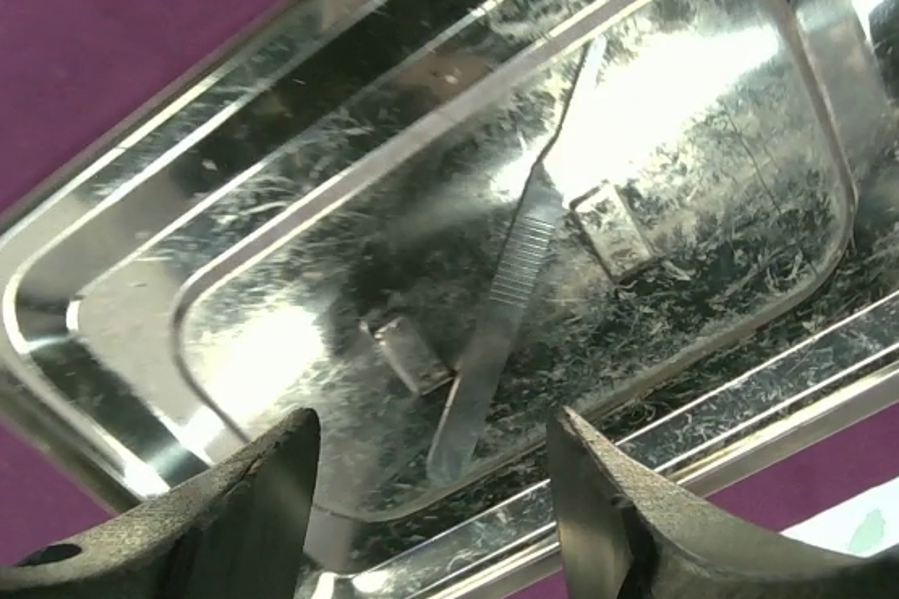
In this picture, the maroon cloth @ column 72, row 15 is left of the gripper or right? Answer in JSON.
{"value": "left"}
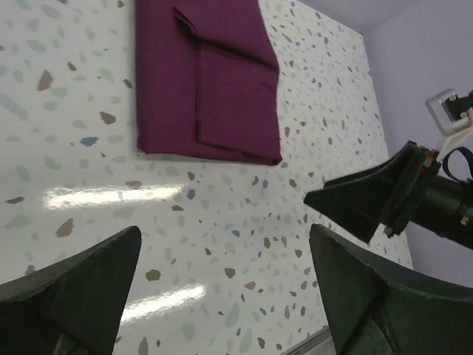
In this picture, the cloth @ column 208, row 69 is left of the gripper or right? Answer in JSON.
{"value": "left"}
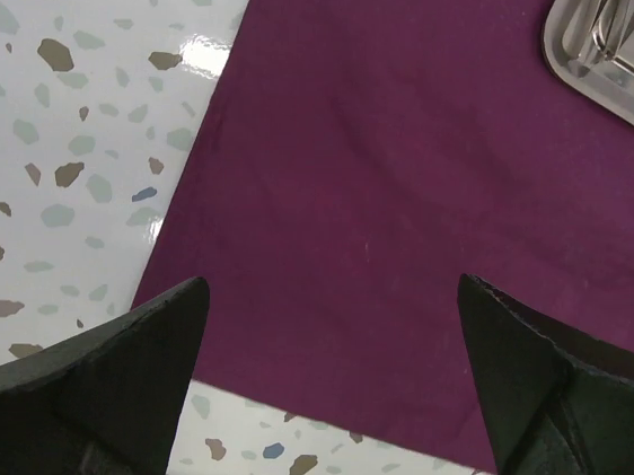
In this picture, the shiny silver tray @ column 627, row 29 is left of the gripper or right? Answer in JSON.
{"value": "right"}
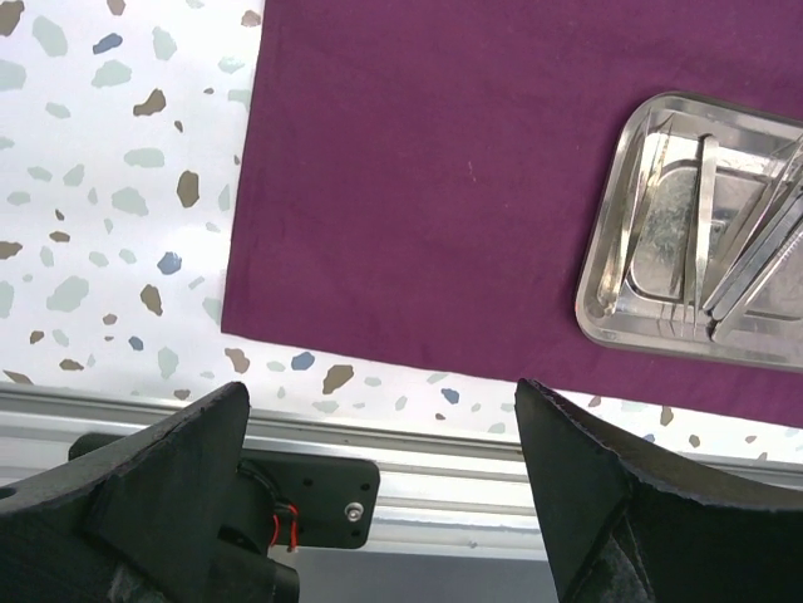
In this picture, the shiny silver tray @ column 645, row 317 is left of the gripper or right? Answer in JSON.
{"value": "right"}
